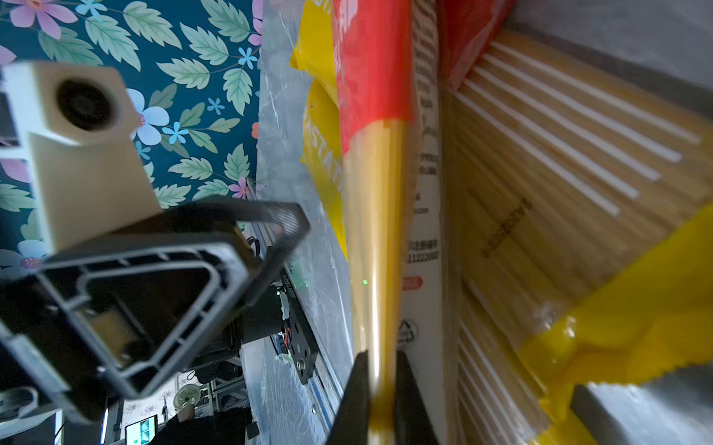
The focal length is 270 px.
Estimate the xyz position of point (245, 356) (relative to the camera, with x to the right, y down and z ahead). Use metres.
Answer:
(-0.293, 0.338, 0.761)

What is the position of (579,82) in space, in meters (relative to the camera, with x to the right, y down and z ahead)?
(0.071, -0.042, 0.077)

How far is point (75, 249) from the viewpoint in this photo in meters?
0.11

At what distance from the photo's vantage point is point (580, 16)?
8.6 cm

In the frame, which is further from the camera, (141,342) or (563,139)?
(141,342)

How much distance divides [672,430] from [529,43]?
129 mm

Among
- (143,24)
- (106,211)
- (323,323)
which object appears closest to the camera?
(106,211)

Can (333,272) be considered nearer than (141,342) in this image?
No

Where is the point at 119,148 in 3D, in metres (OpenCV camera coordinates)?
(-0.121, -0.036, 0.148)

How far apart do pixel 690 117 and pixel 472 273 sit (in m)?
0.07

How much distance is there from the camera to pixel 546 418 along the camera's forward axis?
9.3cm

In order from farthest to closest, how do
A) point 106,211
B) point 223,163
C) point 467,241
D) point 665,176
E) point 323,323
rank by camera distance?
point 223,163 → point 323,323 → point 106,211 → point 467,241 → point 665,176

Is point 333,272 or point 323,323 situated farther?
point 323,323

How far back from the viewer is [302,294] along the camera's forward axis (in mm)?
361

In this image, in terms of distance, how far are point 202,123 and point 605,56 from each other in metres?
0.59

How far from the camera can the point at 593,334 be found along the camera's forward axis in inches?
2.88

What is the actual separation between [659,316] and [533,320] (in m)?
0.03

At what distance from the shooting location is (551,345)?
0.08 metres

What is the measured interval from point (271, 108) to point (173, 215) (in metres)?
0.30

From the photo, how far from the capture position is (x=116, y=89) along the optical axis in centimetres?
14.1

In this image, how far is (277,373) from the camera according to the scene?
490 mm

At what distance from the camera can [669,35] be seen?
0.224 feet

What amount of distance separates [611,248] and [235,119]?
0.60 m
